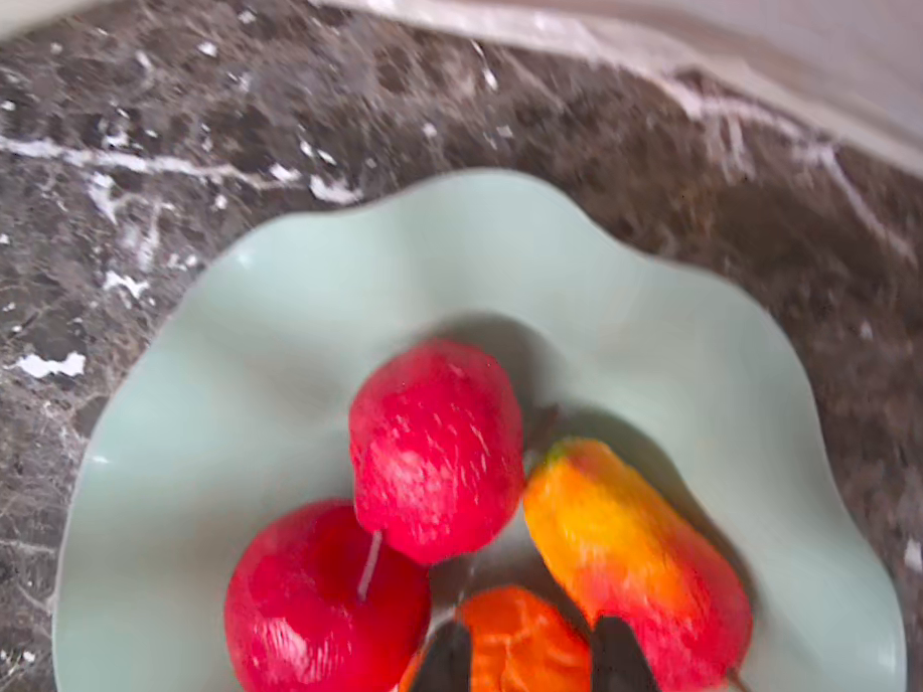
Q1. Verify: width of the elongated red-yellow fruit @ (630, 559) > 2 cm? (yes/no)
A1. yes

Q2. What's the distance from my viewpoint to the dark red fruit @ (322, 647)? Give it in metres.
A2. 0.190 m

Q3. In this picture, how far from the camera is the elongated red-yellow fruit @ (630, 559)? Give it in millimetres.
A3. 190 mm

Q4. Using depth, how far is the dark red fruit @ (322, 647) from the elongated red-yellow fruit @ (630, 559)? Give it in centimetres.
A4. 8.9 cm

